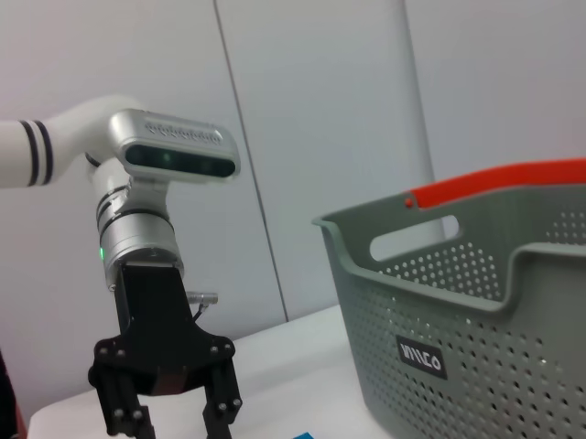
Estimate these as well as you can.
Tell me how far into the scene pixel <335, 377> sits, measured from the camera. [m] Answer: 0.649m.
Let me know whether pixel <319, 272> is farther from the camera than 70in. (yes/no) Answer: No.
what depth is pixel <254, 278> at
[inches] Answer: 34.6in.
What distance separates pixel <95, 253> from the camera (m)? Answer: 0.809m.
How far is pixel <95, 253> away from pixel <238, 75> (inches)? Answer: 13.3in.
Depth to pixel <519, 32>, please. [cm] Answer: 65.7cm.
